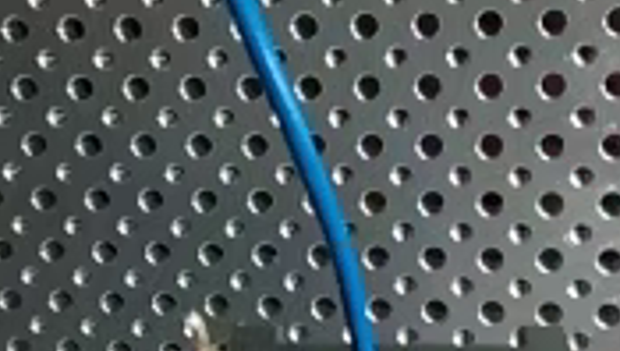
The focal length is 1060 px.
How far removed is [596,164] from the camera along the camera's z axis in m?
0.345

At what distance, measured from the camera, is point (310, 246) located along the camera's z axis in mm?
376

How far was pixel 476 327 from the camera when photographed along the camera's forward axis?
37.3 centimetres

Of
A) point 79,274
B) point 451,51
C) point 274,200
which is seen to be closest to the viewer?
point 451,51

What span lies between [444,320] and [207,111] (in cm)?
11.1

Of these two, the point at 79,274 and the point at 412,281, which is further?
the point at 79,274

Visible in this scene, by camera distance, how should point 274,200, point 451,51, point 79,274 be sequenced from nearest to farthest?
point 451,51, point 274,200, point 79,274

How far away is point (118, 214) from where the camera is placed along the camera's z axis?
1.273ft

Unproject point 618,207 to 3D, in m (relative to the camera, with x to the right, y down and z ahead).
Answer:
(0.104, 0.011, 0.353)

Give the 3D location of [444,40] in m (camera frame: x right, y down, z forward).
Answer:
(0.043, -0.043, 0.344)

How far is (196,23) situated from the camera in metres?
0.365

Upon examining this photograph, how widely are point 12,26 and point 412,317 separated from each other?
17.1cm

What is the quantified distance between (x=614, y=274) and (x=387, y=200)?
8.1 centimetres

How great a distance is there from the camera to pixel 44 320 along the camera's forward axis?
1.357 feet

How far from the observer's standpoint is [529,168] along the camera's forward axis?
350 millimetres

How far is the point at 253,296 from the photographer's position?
1.268 ft

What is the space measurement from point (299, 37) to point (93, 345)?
144 millimetres

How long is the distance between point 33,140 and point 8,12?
0.046 m

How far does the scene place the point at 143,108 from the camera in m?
0.373

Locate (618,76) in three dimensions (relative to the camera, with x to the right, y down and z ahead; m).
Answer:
(0.099, -0.032, 0.339)

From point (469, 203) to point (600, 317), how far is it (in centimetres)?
6.2

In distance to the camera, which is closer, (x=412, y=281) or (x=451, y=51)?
(x=451, y=51)
